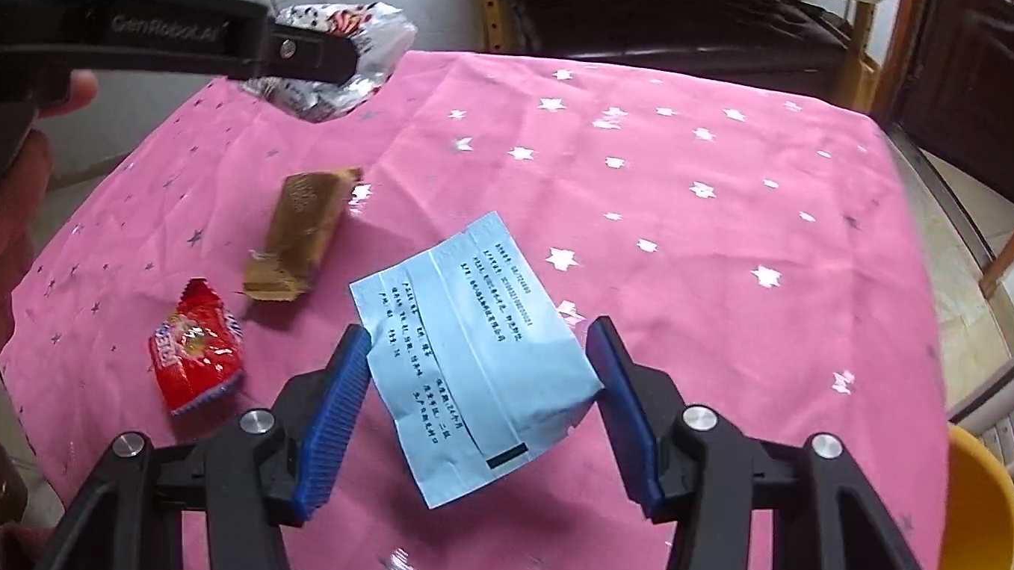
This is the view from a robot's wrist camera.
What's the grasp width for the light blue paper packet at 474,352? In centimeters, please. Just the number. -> 4.8
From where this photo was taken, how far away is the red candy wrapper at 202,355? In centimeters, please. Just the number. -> 14.8
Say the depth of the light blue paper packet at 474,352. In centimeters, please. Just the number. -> 10.8
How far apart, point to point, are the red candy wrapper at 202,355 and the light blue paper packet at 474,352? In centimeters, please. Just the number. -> 11.4
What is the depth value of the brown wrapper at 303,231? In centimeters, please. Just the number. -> 20.4
